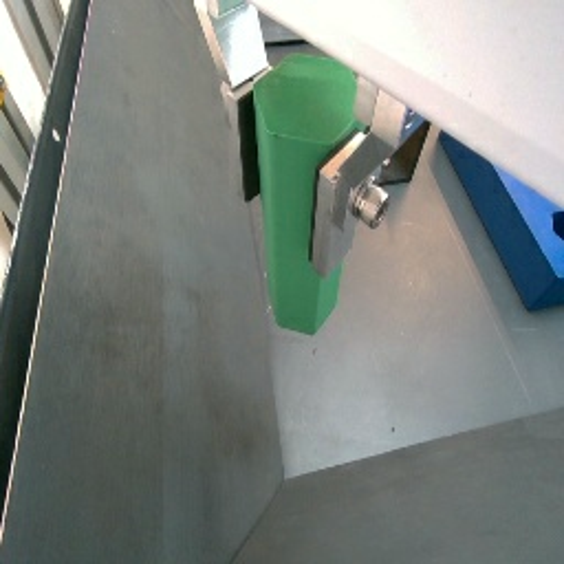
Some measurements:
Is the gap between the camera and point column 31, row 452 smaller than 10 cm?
No.
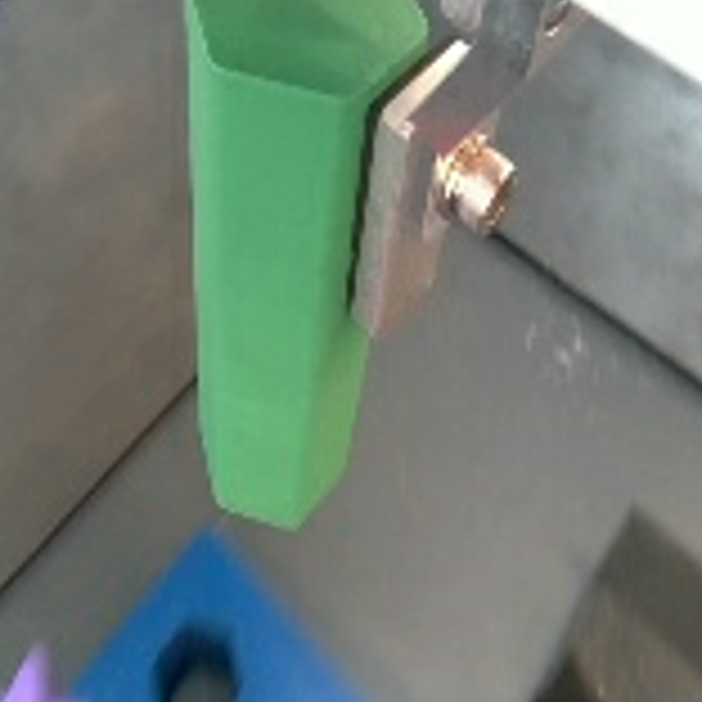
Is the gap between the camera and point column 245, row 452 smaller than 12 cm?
No.
